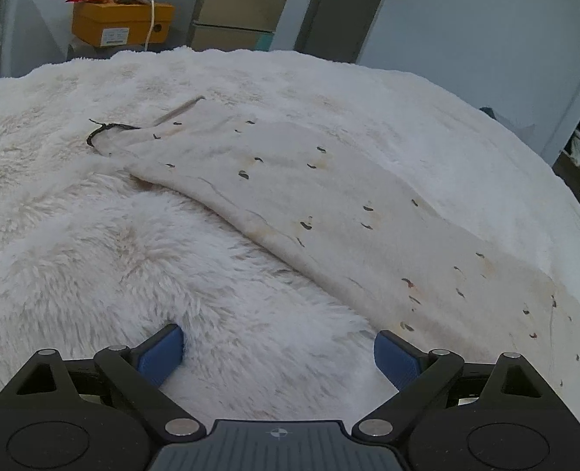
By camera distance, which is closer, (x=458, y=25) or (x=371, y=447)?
(x=371, y=447)

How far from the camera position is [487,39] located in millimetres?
1688

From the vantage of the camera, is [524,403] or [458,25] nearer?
[524,403]

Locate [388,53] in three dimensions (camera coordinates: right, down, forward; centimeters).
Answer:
(74.3, -139.2, 213.2)

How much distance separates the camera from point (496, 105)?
1834 mm

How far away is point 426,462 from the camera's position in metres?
0.047

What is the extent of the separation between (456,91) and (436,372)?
2.461 meters

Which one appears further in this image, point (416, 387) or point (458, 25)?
point (458, 25)

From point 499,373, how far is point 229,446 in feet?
0.238

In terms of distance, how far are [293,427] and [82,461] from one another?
0.045 metres

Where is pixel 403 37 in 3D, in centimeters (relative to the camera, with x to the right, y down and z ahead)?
(84.9, -149.6, 201.9)

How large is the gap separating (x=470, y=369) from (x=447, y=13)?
263.0cm

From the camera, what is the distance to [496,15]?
5.145 ft

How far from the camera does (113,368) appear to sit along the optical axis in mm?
77

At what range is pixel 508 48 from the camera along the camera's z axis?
162.2cm

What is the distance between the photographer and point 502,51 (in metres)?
1.656

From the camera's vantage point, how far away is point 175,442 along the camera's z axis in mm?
53

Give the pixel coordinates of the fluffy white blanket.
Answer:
[72, 260]
